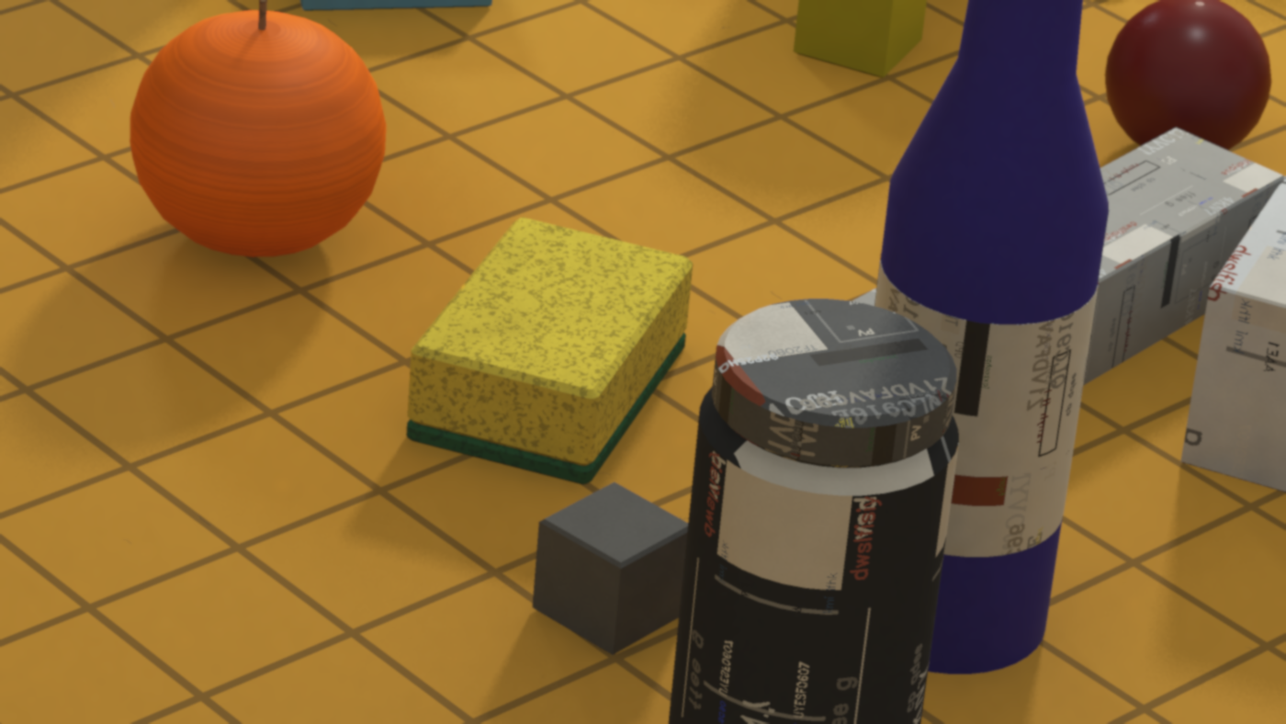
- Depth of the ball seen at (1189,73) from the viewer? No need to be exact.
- 5 ft
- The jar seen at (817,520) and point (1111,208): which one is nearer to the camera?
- the jar seen at (817,520)
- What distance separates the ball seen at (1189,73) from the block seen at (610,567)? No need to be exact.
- 1 ft
